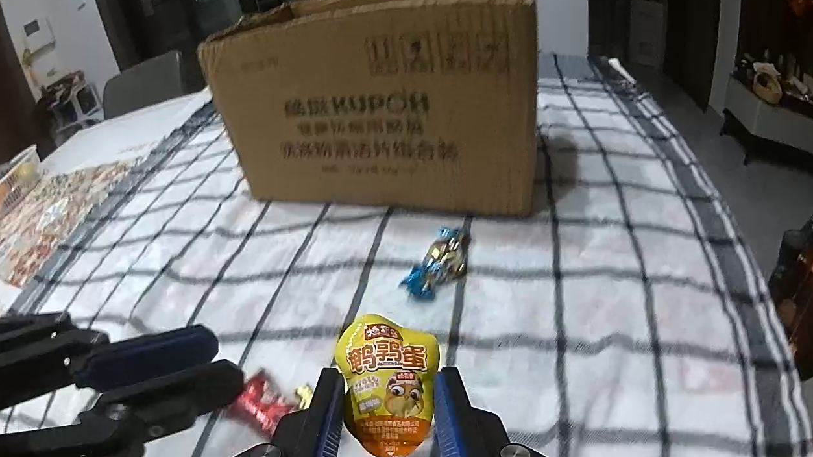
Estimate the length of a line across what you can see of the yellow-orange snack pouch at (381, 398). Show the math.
Actual size: about 4.3 cm
Edge pixels: (376, 456), (390, 321)
Apparent size = sqrt((390 - 376)^2 + (456 - 321)^2) = 136 px
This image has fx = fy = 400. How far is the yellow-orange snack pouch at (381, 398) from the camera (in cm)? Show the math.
Distance from the camera = focal length * actual size / apparent size = 400 * 4.3 / 136 = 12.6 cm
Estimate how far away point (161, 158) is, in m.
0.49
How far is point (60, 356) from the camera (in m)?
0.11
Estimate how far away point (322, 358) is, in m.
0.21
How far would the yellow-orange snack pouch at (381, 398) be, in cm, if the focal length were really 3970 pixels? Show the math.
Distance from the camera = focal length * actual size / apparent size = 3970 * 4.3 / 136 = 125.5 cm
